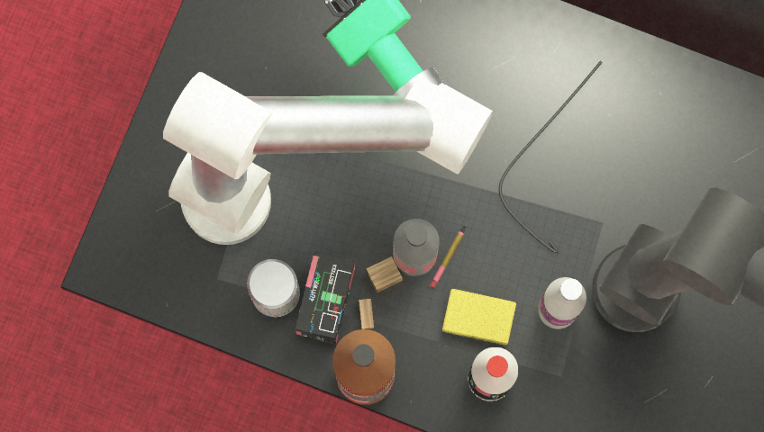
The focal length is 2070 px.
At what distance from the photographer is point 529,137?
3194 mm

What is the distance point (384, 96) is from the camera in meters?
2.884

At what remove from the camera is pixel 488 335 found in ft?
10.226

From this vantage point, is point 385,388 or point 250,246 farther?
point 250,246

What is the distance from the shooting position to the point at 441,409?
312.4 centimetres

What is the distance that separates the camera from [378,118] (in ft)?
9.353

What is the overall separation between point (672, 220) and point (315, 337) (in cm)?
57.5

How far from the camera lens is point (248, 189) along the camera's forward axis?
2.987 meters

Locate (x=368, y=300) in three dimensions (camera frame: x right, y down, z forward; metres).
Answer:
(-0.020, 0.127, 3.128)

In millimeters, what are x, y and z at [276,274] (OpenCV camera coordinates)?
(-156, 87, 3047)

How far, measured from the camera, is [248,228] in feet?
10.284

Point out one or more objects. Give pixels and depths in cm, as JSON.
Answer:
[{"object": "sponge", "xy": [478, 317], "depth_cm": 312.1}, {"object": "box", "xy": [325, 297], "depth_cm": 307.6}]

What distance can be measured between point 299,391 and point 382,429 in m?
0.174

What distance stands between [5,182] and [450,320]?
1.248m

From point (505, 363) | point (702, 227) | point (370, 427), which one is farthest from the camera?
point (370, 427)

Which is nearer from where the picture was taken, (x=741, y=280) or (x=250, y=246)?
(x=741, y=280)

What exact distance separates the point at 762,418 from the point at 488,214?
0.515 meters

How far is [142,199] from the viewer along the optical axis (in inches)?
125.12
